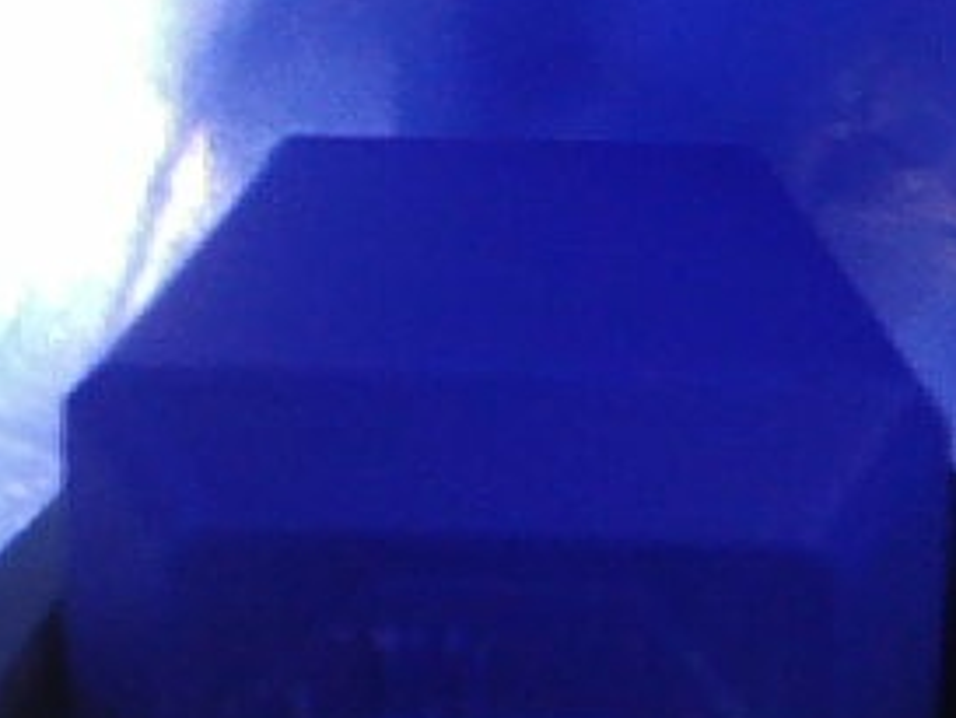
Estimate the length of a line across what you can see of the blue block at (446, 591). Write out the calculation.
Real size ≈ 4.5 cm
Opposite edges: (68, 591), (940, 591)
Size in the image = 940 − 68 = 872 px
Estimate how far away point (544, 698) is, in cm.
7.8
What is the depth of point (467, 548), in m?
0.077
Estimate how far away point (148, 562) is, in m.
0.080
